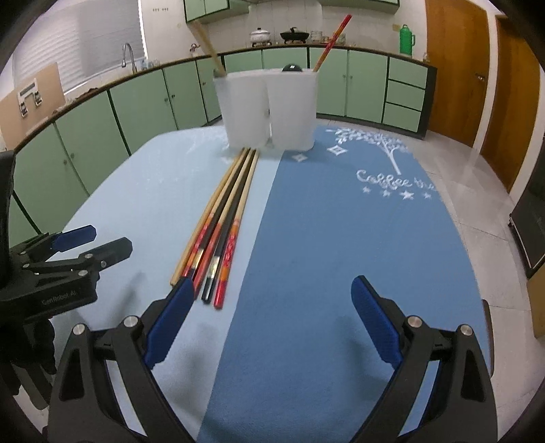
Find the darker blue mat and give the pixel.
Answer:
(341, 239)

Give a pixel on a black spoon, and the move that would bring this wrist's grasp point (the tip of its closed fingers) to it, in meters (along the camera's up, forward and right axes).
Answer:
[292,68], offset (0.269, 0.123, 0.027)

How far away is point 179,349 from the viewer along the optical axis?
119 mm

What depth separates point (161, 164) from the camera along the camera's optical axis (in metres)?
0.317

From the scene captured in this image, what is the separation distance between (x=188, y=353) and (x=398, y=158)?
1.182ft

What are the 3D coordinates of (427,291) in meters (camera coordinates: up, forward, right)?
(-0.058, 0.133, 0.129)

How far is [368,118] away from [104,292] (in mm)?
2130

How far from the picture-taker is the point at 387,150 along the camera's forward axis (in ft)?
0.975

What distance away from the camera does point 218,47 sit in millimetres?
2000

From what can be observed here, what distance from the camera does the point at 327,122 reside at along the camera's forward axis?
5.830 feet

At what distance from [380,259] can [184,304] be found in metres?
0.153

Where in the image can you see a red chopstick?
(332, 43)

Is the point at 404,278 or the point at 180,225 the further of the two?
the point at 180,225

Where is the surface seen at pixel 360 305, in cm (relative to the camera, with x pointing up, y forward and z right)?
(-4.4, 9.7, 4.6)

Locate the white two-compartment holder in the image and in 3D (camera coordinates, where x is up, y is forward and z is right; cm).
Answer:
[269, 109], at (16.3, 27.0, -0.6)

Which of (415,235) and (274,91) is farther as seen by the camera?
(274,91)

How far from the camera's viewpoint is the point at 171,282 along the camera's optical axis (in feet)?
0.510

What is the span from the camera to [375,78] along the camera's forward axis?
1.347 metres

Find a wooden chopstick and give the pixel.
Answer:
[208, 44]

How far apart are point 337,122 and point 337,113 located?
11.2 cm

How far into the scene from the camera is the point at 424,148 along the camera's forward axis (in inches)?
55.55

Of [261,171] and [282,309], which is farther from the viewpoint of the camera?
[261,171]
